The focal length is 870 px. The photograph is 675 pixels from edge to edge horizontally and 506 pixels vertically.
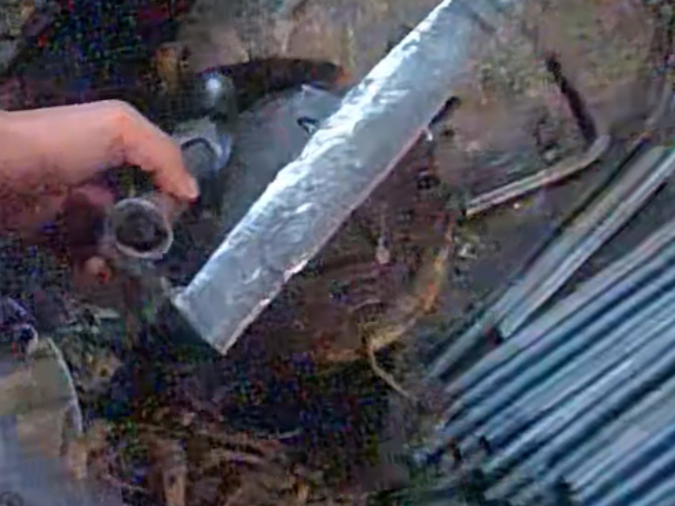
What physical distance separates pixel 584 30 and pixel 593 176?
5.61 inches

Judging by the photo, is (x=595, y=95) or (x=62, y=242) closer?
(x=62, y=242)

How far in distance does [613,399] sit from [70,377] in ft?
1.821

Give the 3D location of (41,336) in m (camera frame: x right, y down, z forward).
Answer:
(-0.141, 0.040, 0.403)

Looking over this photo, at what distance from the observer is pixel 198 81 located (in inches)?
23.83

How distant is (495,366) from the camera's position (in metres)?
0.822

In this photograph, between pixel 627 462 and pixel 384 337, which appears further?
pixel 627 462

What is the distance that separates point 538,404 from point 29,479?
21.04 inches

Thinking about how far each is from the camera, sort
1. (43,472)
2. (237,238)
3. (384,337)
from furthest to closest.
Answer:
(384,337), (237,238), (43,472)

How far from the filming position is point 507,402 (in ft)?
2.668

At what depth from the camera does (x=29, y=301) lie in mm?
403

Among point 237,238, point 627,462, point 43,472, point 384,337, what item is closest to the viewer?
point 43,472

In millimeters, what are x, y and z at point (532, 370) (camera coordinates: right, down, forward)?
(169, 103, 824)

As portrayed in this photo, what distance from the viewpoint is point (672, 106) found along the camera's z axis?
34.48 inches

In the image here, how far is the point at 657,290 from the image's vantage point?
2.791 ft

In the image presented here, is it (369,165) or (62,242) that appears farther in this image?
(369,165)

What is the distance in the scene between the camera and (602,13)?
883 mm

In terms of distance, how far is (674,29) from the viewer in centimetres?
89.7

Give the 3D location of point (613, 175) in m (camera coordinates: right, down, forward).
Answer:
(0.253, -0.075, 0.863)

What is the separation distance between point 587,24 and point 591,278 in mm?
245

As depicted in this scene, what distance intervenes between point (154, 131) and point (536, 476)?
516 mm

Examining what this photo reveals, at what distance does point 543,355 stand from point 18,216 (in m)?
0.551

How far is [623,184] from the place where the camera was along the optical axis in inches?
33.96
